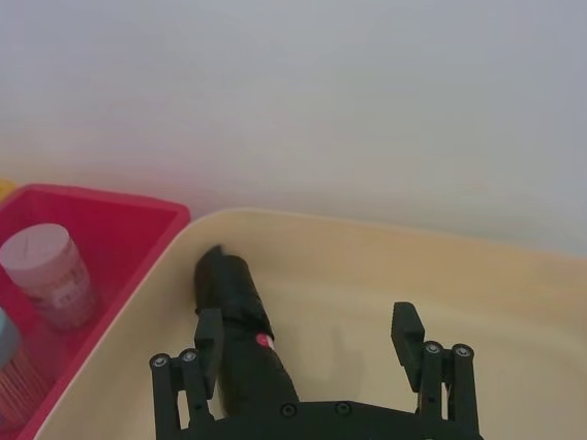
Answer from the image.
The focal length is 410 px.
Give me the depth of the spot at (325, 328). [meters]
It's 0.323 meters away.
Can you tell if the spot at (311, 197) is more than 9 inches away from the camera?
Yep.
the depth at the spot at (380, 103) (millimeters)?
About 317 millimeters.
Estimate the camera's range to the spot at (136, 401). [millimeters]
I'd estimate 275 millimeters.
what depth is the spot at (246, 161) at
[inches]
15.1 inches or so.
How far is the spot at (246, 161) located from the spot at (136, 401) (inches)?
Best guess: 8.6 inches.
